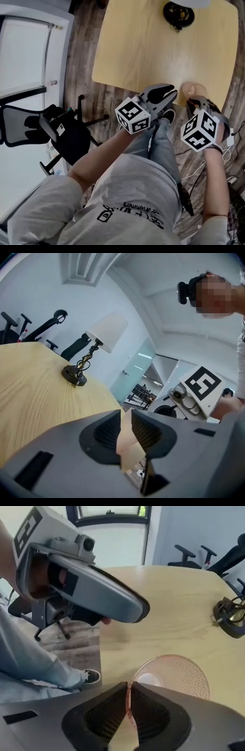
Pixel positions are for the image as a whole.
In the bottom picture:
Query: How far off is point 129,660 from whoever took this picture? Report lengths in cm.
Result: 18.4 cm.
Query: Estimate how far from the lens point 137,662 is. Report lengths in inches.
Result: 7.2 in.
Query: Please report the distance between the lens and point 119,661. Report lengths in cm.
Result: 18.4 cm.
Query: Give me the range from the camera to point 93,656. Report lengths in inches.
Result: 34.2 in.
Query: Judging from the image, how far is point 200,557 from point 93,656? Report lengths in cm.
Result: 187.0 cm.
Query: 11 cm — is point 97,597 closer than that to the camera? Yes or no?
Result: Yes.
